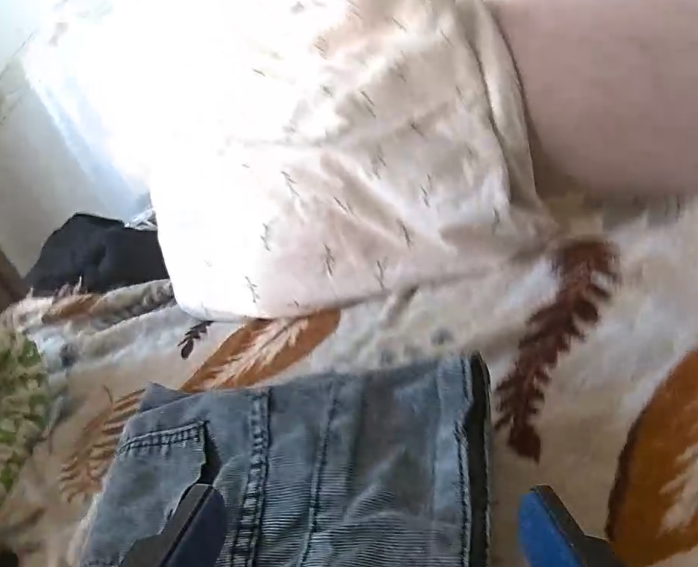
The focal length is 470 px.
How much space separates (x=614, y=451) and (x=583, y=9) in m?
0.420

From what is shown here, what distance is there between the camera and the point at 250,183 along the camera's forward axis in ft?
1.324

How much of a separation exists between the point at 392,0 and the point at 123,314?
1.565 feet

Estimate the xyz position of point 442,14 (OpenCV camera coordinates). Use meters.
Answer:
(0.084, -0.260, 0.390)

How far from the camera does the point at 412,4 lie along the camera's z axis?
0.395 meters

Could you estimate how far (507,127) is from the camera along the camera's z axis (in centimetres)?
37.4

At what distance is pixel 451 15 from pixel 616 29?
160 millimetres

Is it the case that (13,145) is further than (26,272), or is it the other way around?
(26,272)

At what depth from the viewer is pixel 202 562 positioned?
86 millimetres

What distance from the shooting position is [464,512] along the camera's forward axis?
0.157m

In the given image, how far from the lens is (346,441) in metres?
0.193

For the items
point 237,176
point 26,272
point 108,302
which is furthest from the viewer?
point 26,272

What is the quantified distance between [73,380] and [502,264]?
0.516m

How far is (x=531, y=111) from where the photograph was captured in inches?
15.17

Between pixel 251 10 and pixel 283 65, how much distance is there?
320 mm

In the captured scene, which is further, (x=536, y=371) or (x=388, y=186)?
(x=388, y=186)

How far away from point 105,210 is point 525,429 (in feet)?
3.359

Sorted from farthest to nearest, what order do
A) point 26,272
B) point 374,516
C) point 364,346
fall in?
1. point 26,272
2. point 364,346
3. point 374,516

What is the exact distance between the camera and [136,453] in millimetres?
242

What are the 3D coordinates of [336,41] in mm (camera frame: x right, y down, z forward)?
(-14, -242, 424)

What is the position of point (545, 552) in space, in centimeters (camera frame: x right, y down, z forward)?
(4.3, 5.7, 8.4)

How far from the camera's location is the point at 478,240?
13.66 inches
